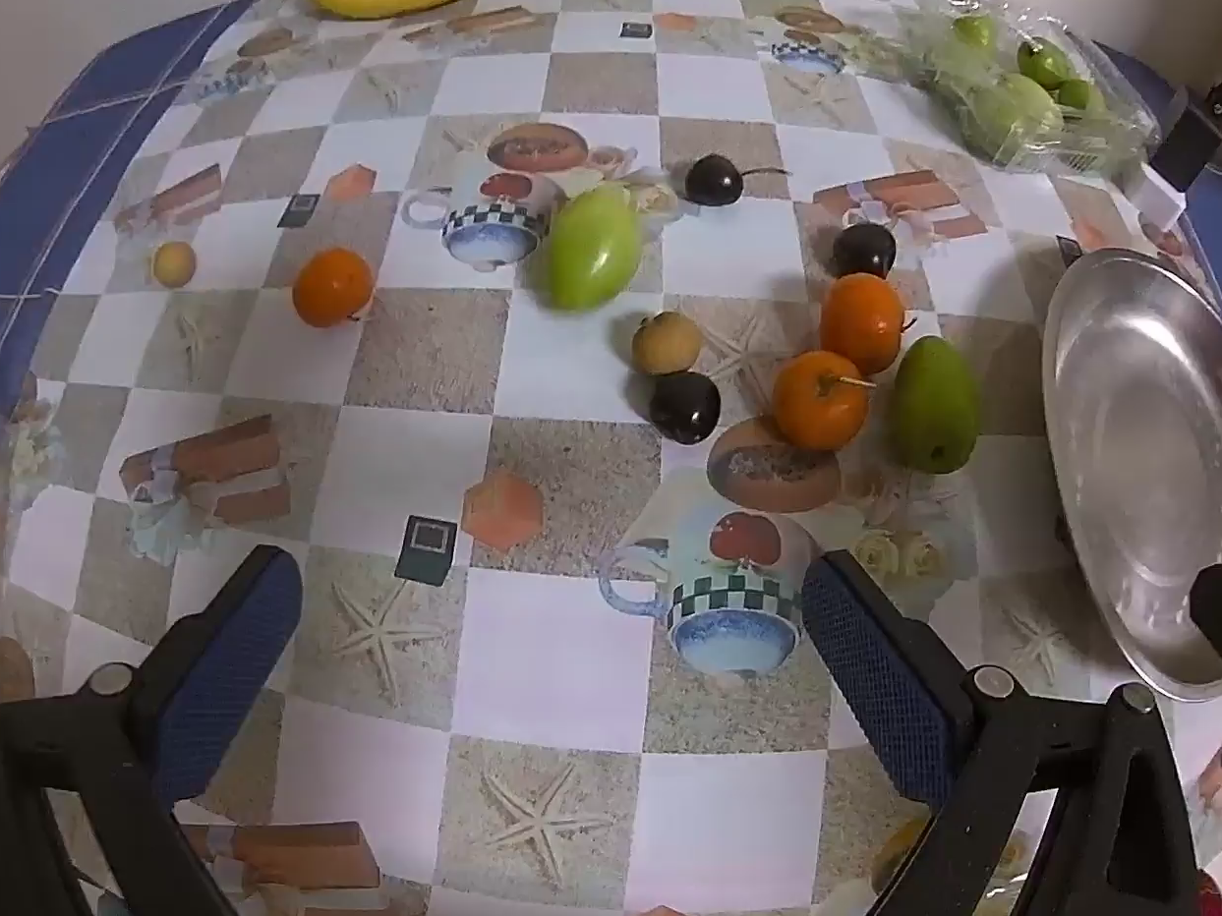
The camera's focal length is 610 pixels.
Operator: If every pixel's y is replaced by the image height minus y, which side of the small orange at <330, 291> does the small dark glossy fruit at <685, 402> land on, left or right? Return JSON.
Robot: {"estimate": "right"}
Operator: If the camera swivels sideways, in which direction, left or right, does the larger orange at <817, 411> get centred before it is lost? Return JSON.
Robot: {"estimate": "right"}
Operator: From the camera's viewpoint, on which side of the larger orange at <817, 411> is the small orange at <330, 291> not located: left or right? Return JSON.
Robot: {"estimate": "right"}
